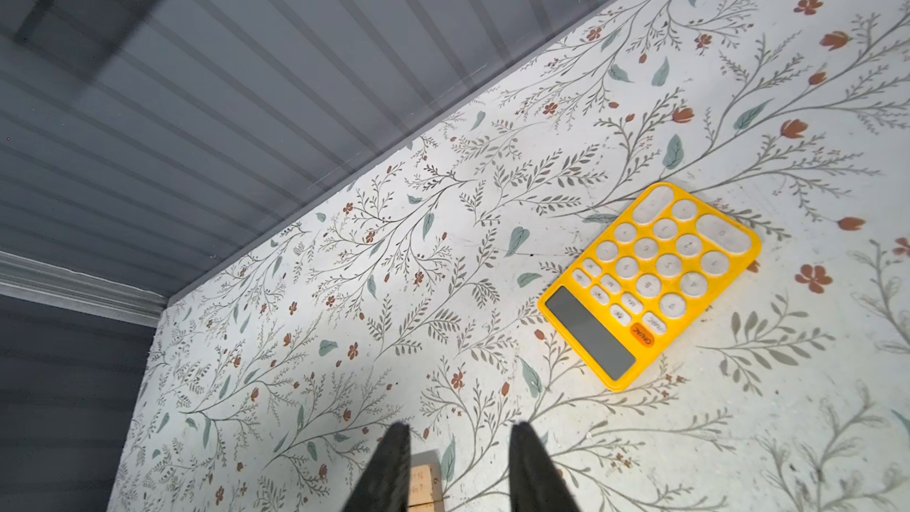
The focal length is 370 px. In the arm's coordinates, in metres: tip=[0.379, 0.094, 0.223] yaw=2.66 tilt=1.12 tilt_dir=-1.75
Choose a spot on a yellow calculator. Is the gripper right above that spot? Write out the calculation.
Yellow calculator: pixel (674, 251)
Where the gripper would land: (626, 463)
Gap right in the image: about 0.065 m
Gap up in the image: about 0.122 m
Image right, in the arm's axes = (cos(yaw), sin(yaw)) = (cos(2.66), sin(2.66)) = (-0.886, 0.463)
Image up, in the arm's axes = (-sin(yaw), cos(yaw)) = (-0.463, -0.886)
Move = gap right * image right + gap up * image up = 0.065 * (-0.886, 0.463) + 0.122 * (-0.463, -0.886) = (-0.114, -0.078) m
New position = tip + move = (0.379, 0.094) + (-0.114, -0.078) = (0.265, 0.016) m
Distance to move = sqrt((-0.114)^2 + (-0.078)^2) = 0.138 m
Lined up (within 0.02 m)? 0.138 >= 0.02, so no
